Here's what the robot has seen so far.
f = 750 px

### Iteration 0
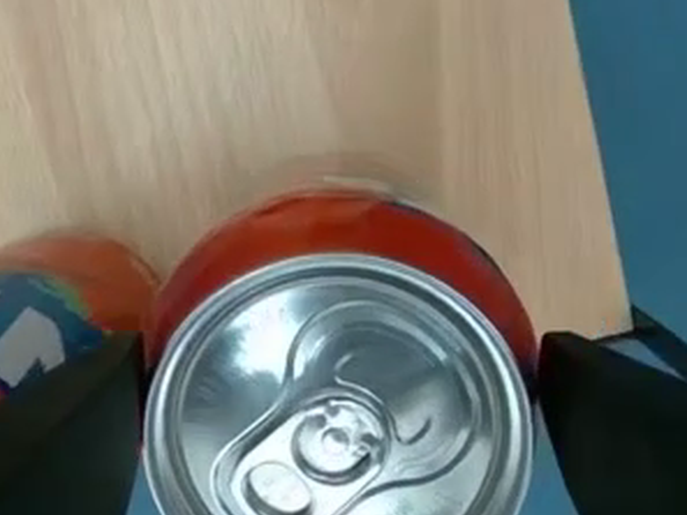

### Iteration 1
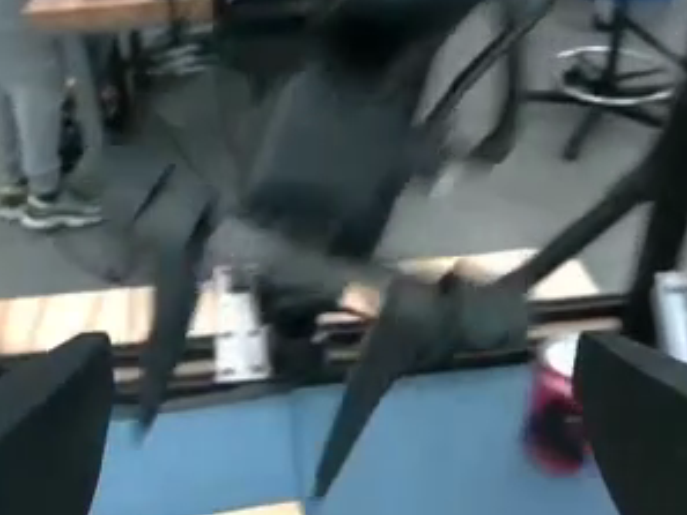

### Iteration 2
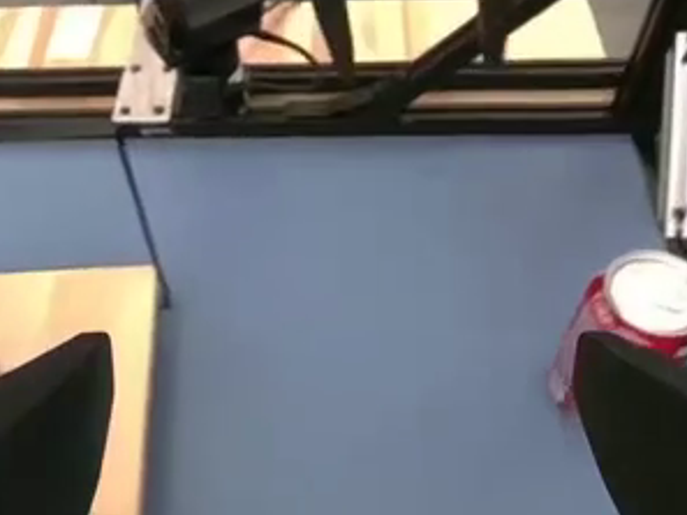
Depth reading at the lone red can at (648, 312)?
0.410 metres
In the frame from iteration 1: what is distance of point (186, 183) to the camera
0.284 metres
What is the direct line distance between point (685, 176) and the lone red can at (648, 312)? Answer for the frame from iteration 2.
0.219 metres
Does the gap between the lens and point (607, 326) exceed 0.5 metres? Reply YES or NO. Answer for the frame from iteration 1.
YES
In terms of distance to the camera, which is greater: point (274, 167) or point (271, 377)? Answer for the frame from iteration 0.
point (274, 167)
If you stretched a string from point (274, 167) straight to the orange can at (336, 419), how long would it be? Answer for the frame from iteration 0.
0.114 metres
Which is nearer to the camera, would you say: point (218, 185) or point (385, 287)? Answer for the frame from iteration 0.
point (385, 287)
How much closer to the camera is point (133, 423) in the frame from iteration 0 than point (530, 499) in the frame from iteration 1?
0.583 metres
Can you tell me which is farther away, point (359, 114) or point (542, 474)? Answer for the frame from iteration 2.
point (359, 114)
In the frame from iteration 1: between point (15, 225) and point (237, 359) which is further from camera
point (15, 225)
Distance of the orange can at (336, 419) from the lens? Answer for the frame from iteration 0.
0.109 metres
